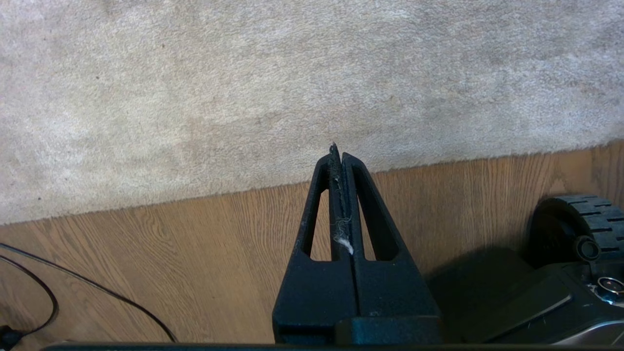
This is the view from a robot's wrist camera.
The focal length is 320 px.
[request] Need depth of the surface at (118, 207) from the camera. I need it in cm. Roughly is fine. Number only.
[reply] 56
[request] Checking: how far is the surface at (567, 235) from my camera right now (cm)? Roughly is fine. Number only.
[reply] 43
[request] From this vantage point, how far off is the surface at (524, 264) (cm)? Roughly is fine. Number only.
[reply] 45
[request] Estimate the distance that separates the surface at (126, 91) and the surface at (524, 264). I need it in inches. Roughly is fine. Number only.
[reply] 25
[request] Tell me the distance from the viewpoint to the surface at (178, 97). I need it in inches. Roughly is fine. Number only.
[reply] 18
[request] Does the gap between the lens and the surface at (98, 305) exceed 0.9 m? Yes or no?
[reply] no
